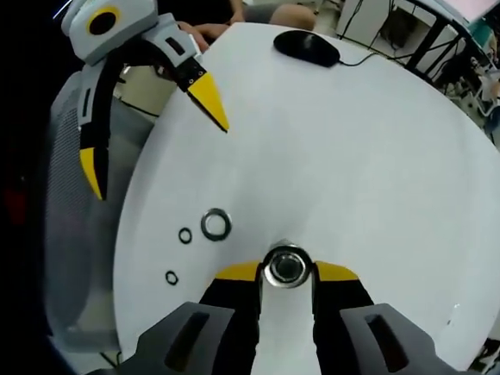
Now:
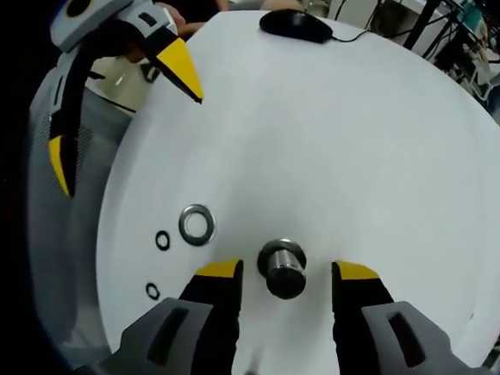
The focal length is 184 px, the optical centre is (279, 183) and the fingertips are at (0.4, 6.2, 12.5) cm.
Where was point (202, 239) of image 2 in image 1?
[221, 236]
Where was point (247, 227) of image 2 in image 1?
[259, 228]
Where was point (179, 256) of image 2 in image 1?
[200, 249]
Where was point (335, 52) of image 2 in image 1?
[341, 75]
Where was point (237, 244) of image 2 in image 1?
[250, 241]
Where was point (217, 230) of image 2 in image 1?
[233, 229]
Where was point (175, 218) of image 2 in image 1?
[197, 218]
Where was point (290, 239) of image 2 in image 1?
[295, 241]
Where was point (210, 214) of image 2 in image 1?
[228, 216]
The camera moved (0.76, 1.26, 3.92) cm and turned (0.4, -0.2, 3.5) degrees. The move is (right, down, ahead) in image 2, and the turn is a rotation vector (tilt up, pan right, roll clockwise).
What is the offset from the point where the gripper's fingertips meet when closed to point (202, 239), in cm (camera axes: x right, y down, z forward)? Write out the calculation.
In image 1: (221, 236)
Lens distortion: too large to triangulate
Estimated depth ≈ 13.9 cm
Right of the camera ≈ -6.4 cm
Down from the camera ≈ 4.7 cm
Offset = (right, down, depth) - fingertips = (-6.4, 4.7, 13.9) - (0.4, 6.2, 12.5) = (-6.8, -1.5, 1.4) cm
Would closing now pinch that exact spot? no
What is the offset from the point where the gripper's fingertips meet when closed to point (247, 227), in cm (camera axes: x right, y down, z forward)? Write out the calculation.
In image 1: (259, 228)
Lens distortion: small
Corrected for the turn = (259, 228) rotated by (-0.4, 0.2, -3.5) degrees = (262, 230)
Disparity in x = 262 - 247 = 15 px
Pixels from centre = 262 - 279 = -17 px
Depth = (focal length × move right - pixels from centre × move ahead) / disparity = (184 × 0.76 - (-17) × 3.92) / 15 = (139.84 - (-66.64)) / 15 = 206.48 / 15 = 13.8 cm
Right of the camera = (x - centre x) × depth / focal length = (247 - 279) × 13.8 / 184 = -2.4 cm
Down from the camera = (y - centre y) × depth / focal length = (227 - 183) × 13.8 / 184 = 3.3 cm
Offset = (right, down, depth) - fingertips = (-2.4, 3.3, 13.8) - (0.4, 6.2, 12.5) = (-2.8, -2.9, 1.3) cm
Would closing now pinch that exact spot? no
